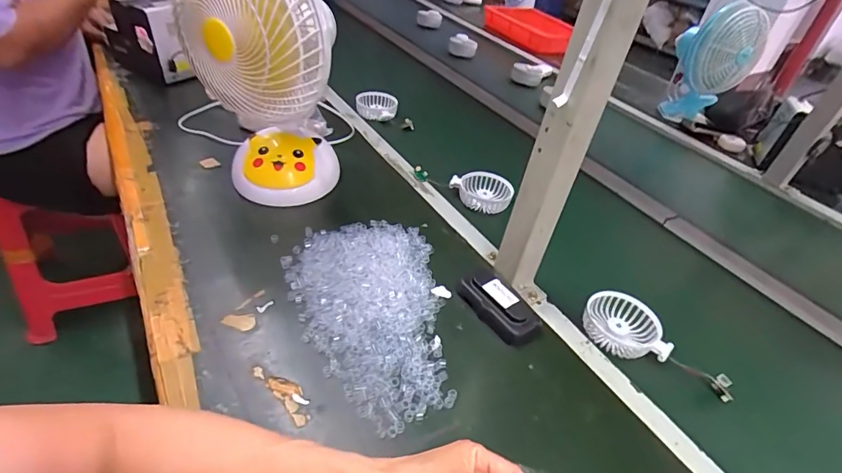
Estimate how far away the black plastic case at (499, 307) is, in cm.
53.5
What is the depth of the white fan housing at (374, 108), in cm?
99.2
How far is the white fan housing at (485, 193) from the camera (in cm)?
78.2
